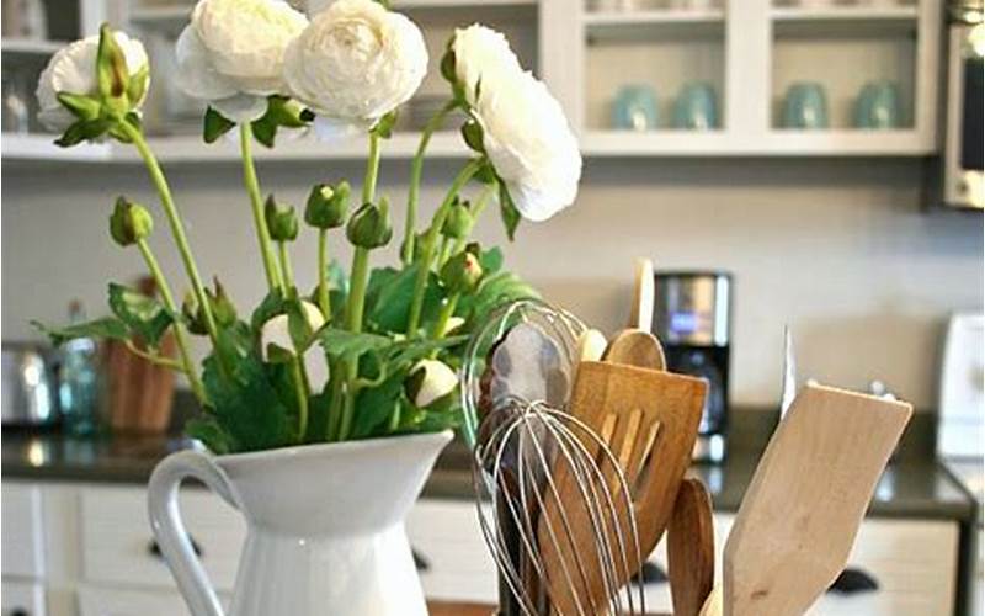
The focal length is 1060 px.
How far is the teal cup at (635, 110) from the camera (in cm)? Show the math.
Endpoints: (610, 108), (659, 108)
Physical size ≈ 9.8 cm
Size in pixels = 659 - 610 = 49 px
Depth = focal length * physical size / size in pixels = 1060 * 9.8 / 49 = 212.0 cm
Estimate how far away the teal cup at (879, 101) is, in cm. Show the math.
Endpoints: (877, 80), (877, 129)
Physical size ≈ 9.4 cm
Size in pixels = 129 - 80 = 49 px
Depth = focal length * physical size / size in pixels = 1060 * 9.4 / 49 = 203.3 cm
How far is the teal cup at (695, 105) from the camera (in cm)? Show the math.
Endpoints: (695, 81), (695, 130)
Physical size ≈ 9.6 cm
Size in pixels = 130 - 81 = 49 px
Depth = focal length * physical size / size in pixels = 1060 * 9.6 / 49 = 207.7 cm
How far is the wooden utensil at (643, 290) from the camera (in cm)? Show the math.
Endpoints: (647, 258), (640, 330)
Physical size ≈ 4.8 cm
Size in pixels = sqrt((647 - 640)^2 + (330 - 258)^2) = 72 px
Depth = focal length * physical size / size in pixels = 1060 * 4.8 / 72 = 70.7 cm
